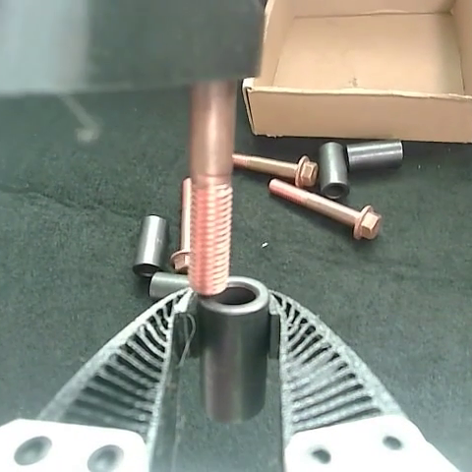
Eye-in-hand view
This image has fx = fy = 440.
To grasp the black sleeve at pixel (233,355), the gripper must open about 2.0 cm.
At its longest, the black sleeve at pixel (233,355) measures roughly 4.3 cm.
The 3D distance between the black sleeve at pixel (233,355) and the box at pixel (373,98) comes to 21.1 cm.
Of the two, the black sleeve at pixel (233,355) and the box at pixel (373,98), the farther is the box.
